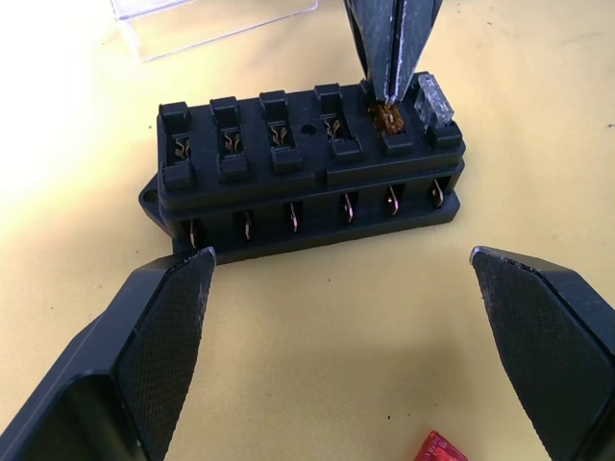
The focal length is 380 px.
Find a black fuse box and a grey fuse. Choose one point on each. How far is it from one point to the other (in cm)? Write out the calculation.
Black fuse box: pixel (279, 172), depth ≈ 11.7 cm
Grey fuse: pixel (434, 110), depth ≈ 12.0 cm
Offset in the image plane ≈ 5.3 cm
Depth offset = 12.0 - 11.7 = 0.3 cm
Total distance = √(offset in the image plane² + depth offset²) = √(5.3² + 0.3²) = 5.3 cm
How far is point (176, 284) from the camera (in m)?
0.08
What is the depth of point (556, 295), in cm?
6.9
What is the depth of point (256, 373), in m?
0.12
